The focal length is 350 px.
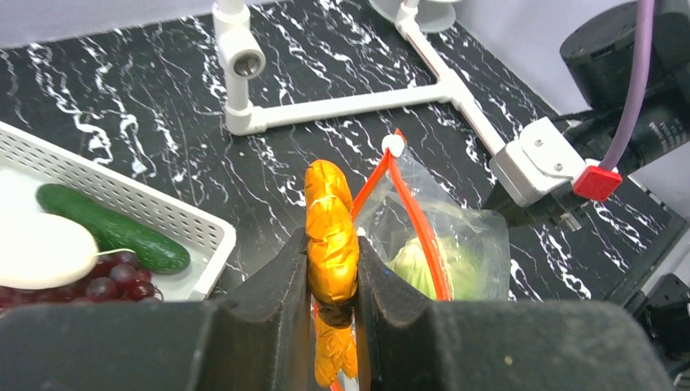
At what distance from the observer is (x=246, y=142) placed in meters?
0.470

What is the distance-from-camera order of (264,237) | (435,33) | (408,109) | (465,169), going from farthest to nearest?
(435,33), (408,109), (465,169), (264,237)

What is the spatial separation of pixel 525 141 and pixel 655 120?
0.376 feet

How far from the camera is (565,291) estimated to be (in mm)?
459

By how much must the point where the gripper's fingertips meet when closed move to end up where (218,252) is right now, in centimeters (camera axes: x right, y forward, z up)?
(-10.1, 15.2, -2.8)

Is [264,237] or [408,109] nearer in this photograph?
[264,237]

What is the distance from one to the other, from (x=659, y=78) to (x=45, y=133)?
0.599 m

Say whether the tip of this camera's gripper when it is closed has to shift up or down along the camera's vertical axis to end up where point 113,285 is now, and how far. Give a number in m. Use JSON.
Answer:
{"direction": "down", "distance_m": 0.053}

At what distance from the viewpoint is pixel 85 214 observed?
1.088 ft

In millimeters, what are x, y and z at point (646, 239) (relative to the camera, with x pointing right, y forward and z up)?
(480, 541, -62)

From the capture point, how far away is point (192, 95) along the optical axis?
19.33 inches

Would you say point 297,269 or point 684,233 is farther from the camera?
point 684,233

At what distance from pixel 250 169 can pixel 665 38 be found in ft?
1.315

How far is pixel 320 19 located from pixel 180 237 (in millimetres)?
486

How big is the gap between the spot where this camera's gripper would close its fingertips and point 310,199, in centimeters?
2.6

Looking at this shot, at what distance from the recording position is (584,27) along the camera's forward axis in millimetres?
267

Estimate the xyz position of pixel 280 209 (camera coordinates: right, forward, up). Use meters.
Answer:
(-0.071, 0.430, -0.013)

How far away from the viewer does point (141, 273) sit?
12.49 inches

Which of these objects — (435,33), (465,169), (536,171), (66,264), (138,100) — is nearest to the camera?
(536,171)

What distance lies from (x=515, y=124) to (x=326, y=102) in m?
0.347

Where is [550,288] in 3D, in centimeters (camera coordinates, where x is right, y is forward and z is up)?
(27.7, 45.5, -11.7)

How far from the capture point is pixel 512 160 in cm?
23.5

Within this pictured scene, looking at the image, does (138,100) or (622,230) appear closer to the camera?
(138,100)

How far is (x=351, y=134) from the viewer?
51.7 cm

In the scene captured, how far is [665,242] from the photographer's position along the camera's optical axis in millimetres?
548

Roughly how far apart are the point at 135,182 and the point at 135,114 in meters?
0.188

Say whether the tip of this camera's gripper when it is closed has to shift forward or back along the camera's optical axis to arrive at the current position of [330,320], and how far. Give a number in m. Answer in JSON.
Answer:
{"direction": "back", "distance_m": 0.024}
